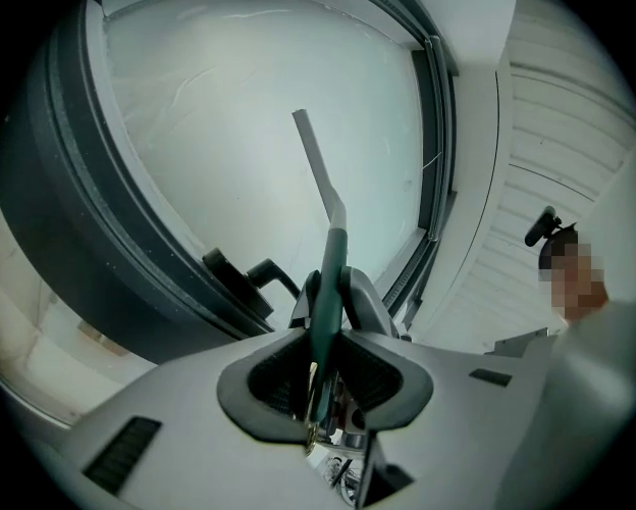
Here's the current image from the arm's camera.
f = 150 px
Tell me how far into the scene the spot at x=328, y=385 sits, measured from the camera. Around 0.083 m
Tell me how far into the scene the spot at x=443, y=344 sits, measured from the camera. Around 2.249 m
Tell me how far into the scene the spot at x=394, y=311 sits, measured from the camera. Around 0.513 m
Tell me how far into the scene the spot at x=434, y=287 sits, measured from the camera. Around 1.778 m
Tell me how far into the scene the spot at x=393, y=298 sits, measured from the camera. Around 0.520 m
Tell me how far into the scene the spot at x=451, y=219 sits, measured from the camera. Around 1.153 m
